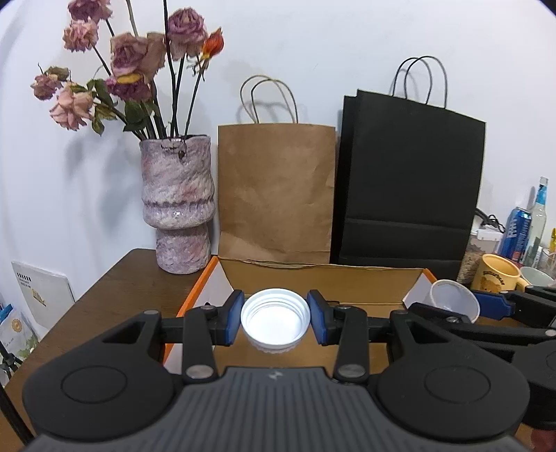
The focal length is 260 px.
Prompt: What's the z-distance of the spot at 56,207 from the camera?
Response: 538 millimeters.

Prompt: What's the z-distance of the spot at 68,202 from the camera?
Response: 531 millimeters.

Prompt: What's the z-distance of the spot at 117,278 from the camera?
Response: 412 millimeters.

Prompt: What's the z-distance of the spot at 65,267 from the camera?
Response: 612 millimeters.

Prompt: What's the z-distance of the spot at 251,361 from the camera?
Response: 281 millimeters.

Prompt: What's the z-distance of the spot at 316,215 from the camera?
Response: 437 millimeters.

